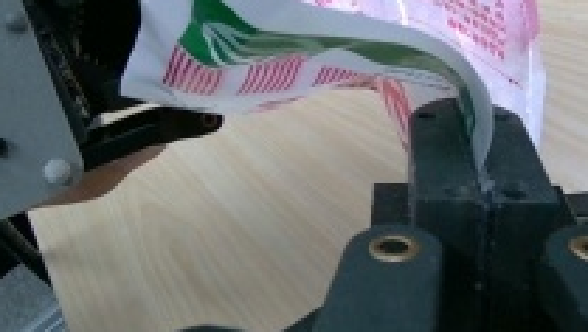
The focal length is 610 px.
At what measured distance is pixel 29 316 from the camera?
1511 millimetres

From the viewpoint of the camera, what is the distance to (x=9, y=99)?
14.3 cm

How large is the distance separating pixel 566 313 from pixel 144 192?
394mm

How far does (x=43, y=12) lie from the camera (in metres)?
0.19

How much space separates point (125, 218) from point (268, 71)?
316mm

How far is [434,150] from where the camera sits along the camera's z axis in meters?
0.09

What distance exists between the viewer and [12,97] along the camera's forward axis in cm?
14.3

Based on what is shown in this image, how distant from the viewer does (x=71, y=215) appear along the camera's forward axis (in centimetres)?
45.9

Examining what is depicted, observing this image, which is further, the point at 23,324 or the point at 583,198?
the point at 23,324

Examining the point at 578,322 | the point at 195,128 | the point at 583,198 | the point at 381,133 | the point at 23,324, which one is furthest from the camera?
the point at 23,324

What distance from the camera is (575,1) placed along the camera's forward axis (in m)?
0.36

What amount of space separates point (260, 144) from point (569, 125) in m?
0.20

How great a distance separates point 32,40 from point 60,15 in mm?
54

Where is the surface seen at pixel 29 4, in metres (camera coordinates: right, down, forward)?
(-0.073, -0.046, 0.185)

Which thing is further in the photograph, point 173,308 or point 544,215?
point 173,308

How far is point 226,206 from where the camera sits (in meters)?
0.38

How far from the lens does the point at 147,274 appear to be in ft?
1.23

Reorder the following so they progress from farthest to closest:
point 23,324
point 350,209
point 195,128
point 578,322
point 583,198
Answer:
point 23,324, point 350,209, point 195,128, point 583,198, point 578,322

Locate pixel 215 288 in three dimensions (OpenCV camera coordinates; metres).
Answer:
(-0.039, 0.064, 0.342)

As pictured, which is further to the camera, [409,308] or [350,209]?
[350,209]

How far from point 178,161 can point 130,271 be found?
8.6 centimetres

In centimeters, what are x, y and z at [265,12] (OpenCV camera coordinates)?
(-0.4, -2.3, 9.3)

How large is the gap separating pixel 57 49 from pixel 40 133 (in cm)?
5.3
